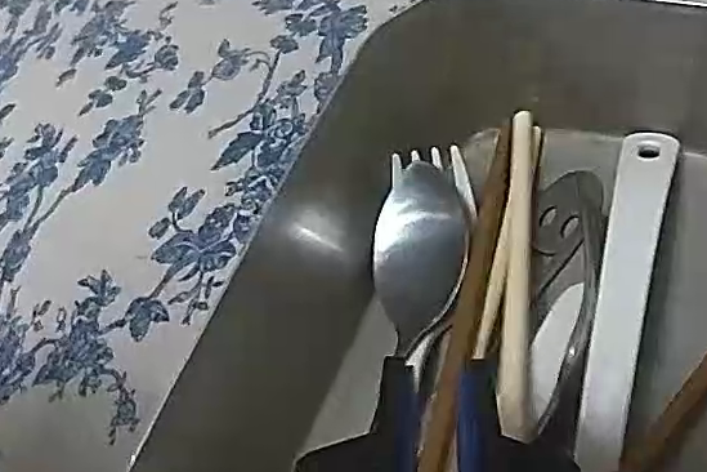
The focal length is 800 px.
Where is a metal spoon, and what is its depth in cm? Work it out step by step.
Position in the image: (424, 225)
Edges: (374, 249), (463, 266)
Size in the image = √((463 − 374)² + (266 − 249)²) = 91 px
Actual size ≈ 2.3 cm
Depth = focal length × actual size / size in the image = 800 × 2.3 / 91 = 20.2 cm
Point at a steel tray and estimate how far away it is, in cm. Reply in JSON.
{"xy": [565, 44], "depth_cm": 19.8}
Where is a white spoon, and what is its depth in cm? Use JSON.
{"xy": [636, 276], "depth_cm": 17.1}
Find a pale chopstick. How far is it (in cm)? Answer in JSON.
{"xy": [514, 250], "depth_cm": 18.9}
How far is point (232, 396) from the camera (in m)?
0.171
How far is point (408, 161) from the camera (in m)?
0.213
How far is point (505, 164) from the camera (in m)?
0.213
